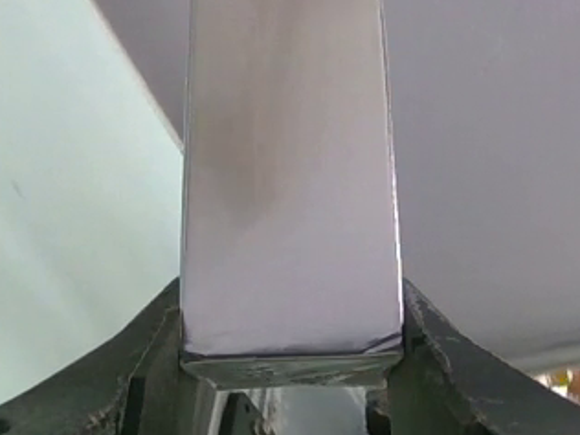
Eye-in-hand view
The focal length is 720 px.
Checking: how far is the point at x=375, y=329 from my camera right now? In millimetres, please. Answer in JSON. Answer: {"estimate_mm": 117}
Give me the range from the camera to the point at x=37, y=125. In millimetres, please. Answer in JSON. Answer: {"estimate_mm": 398}
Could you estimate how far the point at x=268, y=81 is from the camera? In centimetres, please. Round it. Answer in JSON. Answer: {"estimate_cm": 13}
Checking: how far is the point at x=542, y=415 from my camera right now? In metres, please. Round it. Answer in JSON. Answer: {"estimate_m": 0.08}
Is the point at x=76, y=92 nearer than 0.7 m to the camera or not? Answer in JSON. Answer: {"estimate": true}
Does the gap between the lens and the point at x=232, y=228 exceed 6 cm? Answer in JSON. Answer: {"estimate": true}
